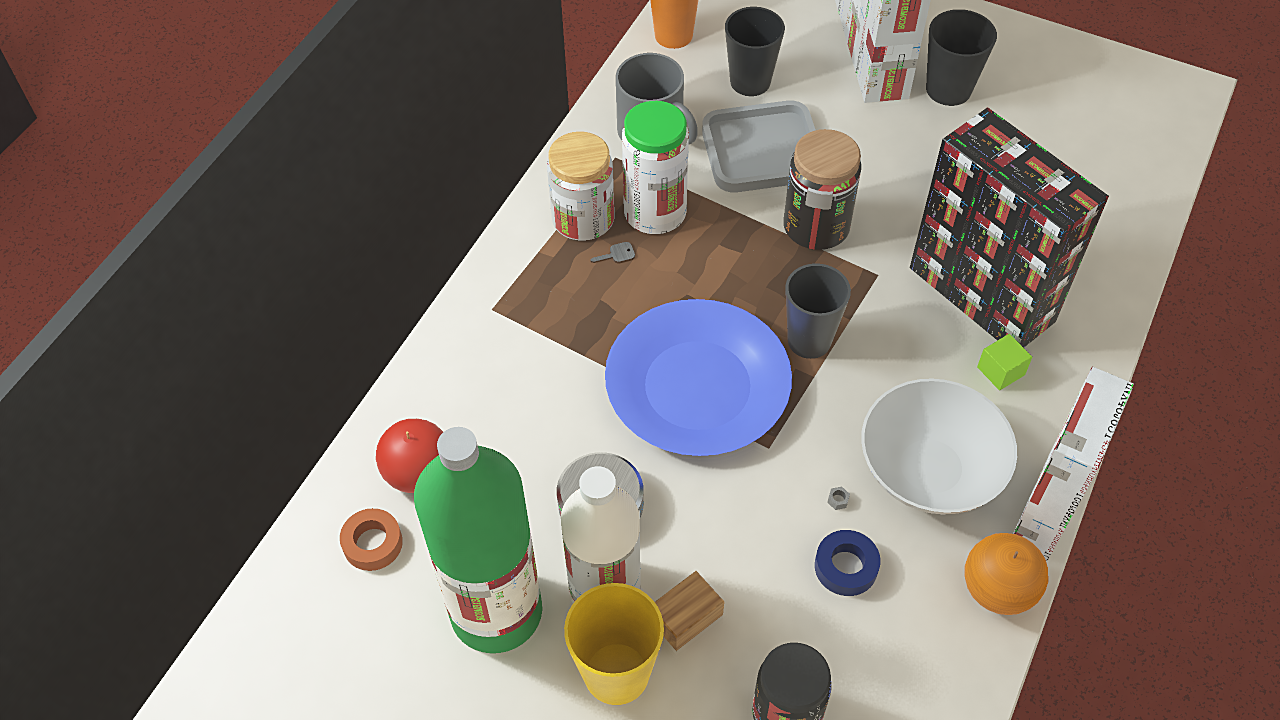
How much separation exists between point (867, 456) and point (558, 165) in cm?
45.0

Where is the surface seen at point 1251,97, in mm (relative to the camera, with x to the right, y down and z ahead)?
(1312, -563, 2926)

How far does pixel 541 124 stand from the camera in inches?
88.69

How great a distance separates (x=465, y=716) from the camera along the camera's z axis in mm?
1236

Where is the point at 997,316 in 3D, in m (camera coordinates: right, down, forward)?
(0.376, -0.046, 1.436)

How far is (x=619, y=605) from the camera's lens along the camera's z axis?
1216 mm

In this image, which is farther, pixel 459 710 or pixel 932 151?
pixel 932 151

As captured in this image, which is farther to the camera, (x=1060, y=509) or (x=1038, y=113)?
(x=1038, y=113)

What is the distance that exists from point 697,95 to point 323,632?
78.7 centimetres

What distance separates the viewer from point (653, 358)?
144.6 centimetres

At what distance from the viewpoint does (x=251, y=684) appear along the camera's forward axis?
4.115 feet

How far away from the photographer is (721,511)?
135.0 centimetres

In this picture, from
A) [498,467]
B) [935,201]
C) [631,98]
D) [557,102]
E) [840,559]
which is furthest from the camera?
[557,102]

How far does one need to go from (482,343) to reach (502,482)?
40.9 cm

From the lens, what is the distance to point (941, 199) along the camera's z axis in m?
1.40

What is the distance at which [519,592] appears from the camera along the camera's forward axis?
118.9 cm

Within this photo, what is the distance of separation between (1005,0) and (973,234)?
1.91 m
